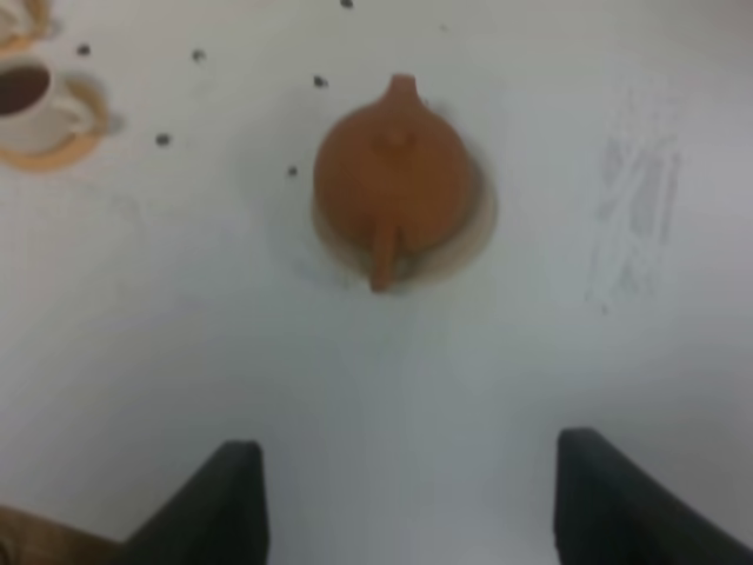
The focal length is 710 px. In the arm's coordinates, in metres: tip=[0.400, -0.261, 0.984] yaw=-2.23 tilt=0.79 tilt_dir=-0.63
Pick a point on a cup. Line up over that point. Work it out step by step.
Cup: at (30, 101)
Going straight down, the gripper lands at: (398, 545)
Gap right in the picture ≈ -0.210 m
Gap up in the picture ≈ 0.246 m
Picture right, in the arm's axes = (cos(yaw), sin(yaw)) = (cos(-2.23), sin(-2.23)) = (-0.612, -0.790)
Picture up, in the arm's axes = (-sin(yaw), cos(yaw)) = (0.790, -0.612)
Move = gap right · picture right + gap up · picture up = -0.210 · (-0.612, -0.790) + 0.246 · (0.790, -0.612) = (0.323, 0.015) m
Goal = tip + move = (0.400, -0.261) + (0.323, 0.015) = (0.723, -0.246) m
Length of the move = √(0.323² + 0.015²) = 0.323 m
Lined up before moving (within 0.02 m)? 0.323 ≥ 0.02, so no
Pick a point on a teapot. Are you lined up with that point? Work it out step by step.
Teapot: at (394, 177)
Going straight down, the gripper lands at: (398, 545)
Gap right in the picture ≈ 0.002 m
Gap up in the picture ≈ 0.174 m
Picture right, in the arm's axes = (cos(yaw), sin(yaw)) = (cos(-2.23), sin(-2.23)) = (-0.612, -0.790)
Picture up, in the arm's axes = (-sin(yaw), cos(yaw)) = (0.790, -0.612)
Move = gap right · picture right + gap up · picture up = 0.002 · (-0.612, -0.790) + 0.174 · (0.790, -0.612) = (0.136, -0.108) m
Goal = tip + move = (0.400, -0.261) + (0.136, -0.108) = (0.536, -0.369) m
Length of the move = √(0.136² + (-0.108)²) = 0.174 m
Lined up (within 0.02 m)? 0.174 ≥ 0.02, so no
